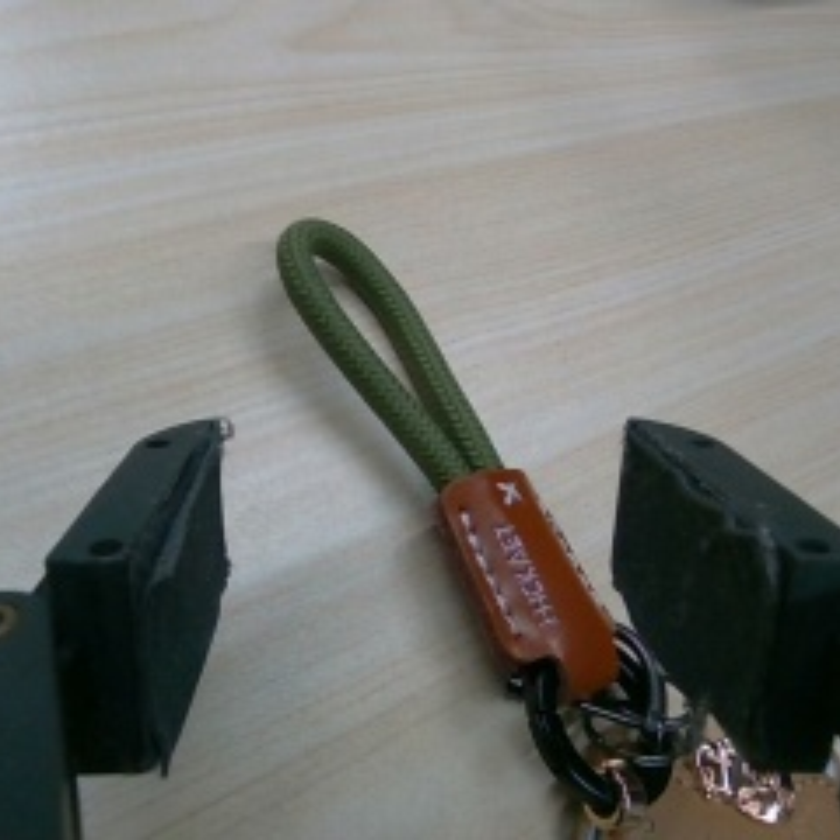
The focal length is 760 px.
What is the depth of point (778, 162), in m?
0.239
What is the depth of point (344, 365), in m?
0.146
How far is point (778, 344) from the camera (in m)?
0.194
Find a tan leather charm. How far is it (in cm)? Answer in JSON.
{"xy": [547, 621], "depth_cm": 12.3}
